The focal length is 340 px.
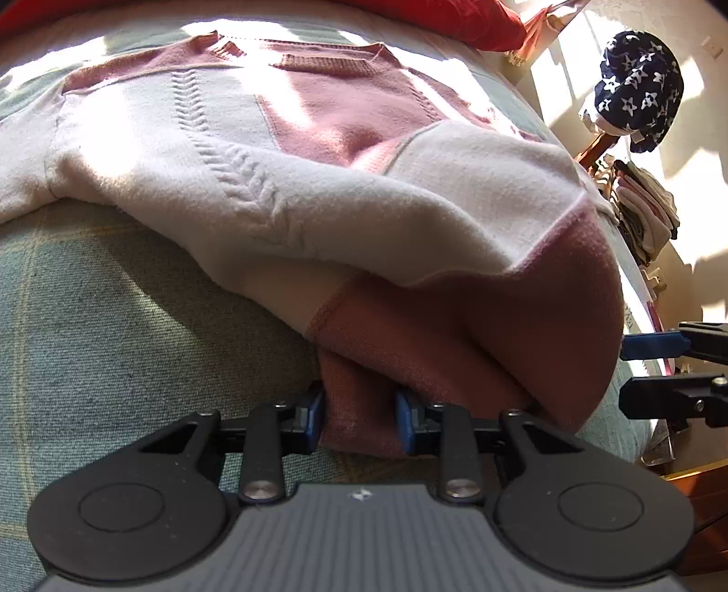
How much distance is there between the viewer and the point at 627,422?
253 millimetres

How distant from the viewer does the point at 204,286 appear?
151mm

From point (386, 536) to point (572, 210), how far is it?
0.143m

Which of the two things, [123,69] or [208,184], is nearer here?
[208,184]

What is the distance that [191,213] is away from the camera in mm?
124

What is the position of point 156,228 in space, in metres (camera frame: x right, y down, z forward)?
(-0.094, -0.031, 0.132)

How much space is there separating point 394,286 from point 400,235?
0.079 ft

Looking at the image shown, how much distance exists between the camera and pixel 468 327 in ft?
0.469

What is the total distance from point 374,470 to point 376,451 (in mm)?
13

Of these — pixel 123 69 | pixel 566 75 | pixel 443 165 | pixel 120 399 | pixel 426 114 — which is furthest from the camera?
pixel 566 75

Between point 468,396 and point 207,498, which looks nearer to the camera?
point 207,498

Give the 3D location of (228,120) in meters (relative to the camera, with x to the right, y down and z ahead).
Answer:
(-0.094, -0.123, 0.203)

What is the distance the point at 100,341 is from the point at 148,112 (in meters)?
0.169

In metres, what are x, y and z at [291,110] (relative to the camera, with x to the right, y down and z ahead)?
(-0.055, -0.143, 0.232)

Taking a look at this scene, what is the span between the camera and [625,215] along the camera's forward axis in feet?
2.715

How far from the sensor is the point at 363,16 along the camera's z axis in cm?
45.8

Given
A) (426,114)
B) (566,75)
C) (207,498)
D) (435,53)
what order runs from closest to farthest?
(207,498), (426,114), (435,53), (566,75)

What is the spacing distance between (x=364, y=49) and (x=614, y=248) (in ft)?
1.481

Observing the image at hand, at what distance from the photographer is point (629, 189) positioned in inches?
31.04

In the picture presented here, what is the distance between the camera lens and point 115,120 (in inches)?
6.60

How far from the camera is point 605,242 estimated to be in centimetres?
12.4

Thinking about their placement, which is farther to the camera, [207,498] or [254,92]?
[254,92]

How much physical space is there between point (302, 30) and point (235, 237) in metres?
0.386
